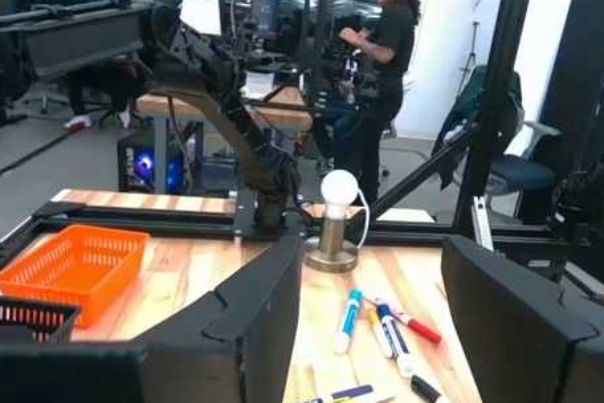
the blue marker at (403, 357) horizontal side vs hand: Right
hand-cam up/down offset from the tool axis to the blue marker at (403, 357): Down: 29.6cm
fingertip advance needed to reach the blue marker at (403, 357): 29.3cm
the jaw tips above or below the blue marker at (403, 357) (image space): Above
